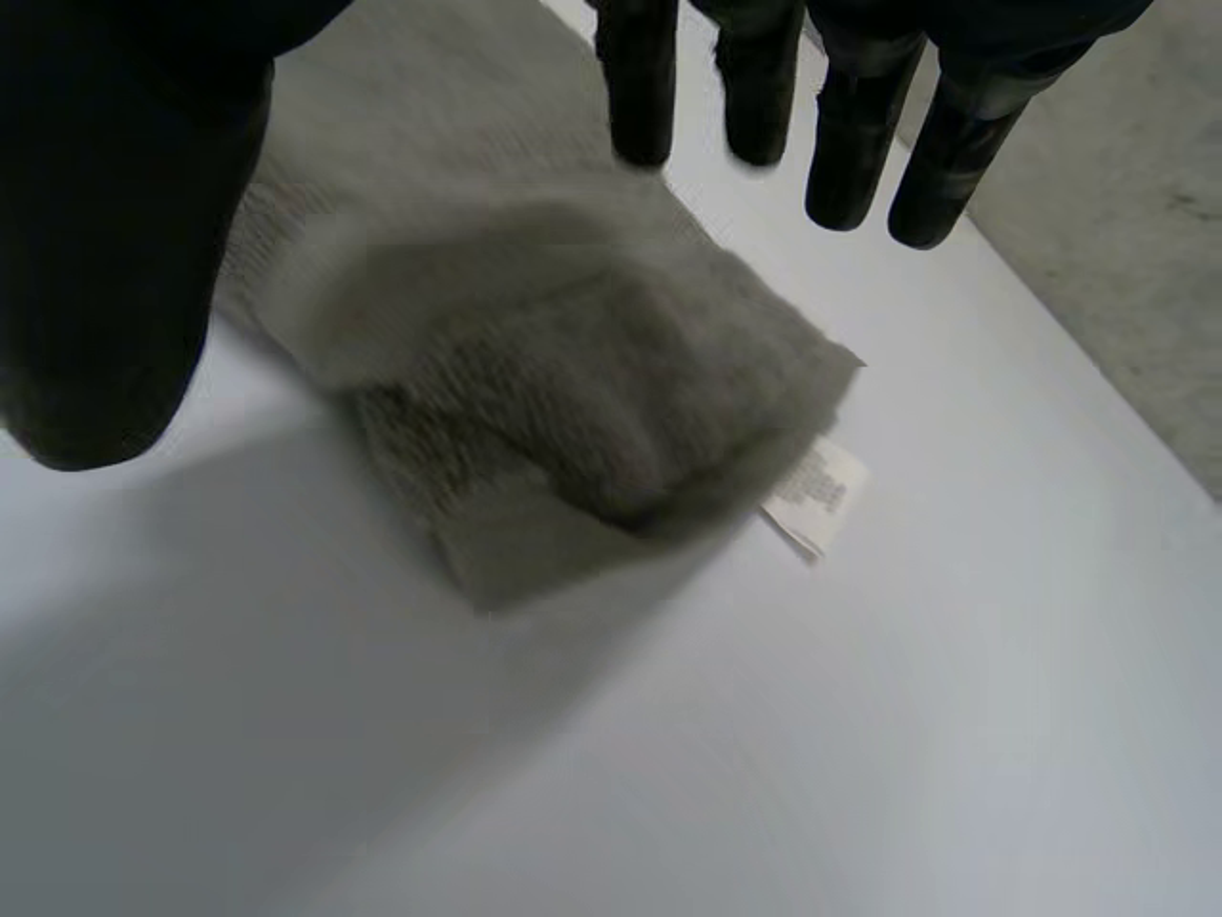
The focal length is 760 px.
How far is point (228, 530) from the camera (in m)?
0.197
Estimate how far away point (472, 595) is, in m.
0.218
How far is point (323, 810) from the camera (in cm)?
17.7
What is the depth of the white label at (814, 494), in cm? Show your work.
Physical size ≈ 3.0 cm
Endpoints: (790, 473), (842, 519)
Size in pixels = √((842 − 790)² + (519 − 473)²) = 69 px
Depth = focal length × physical size ÷ size in pixels = 760 × 3.0 ÷ 69 = 33.0 cm
